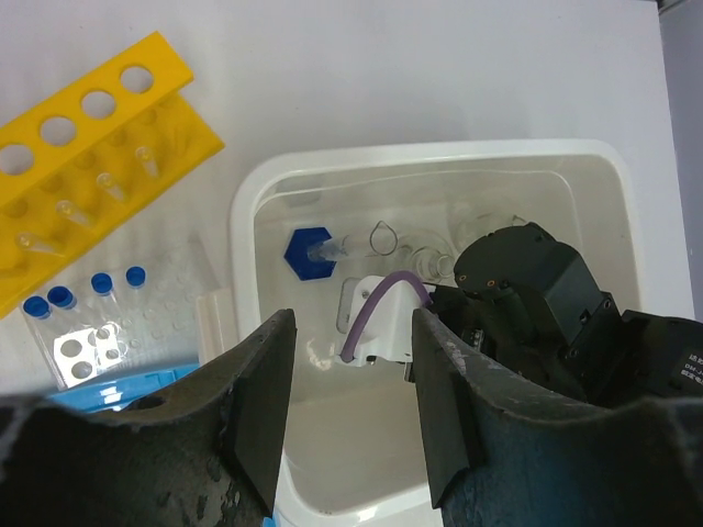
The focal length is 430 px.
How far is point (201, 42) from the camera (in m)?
0.403
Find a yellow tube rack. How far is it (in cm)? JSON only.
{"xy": [127, 142], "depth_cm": 36.8}
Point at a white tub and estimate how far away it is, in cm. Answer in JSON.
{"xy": [353, 467], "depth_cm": 30.6}
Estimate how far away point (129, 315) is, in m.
0.373
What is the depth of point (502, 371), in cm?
9.2
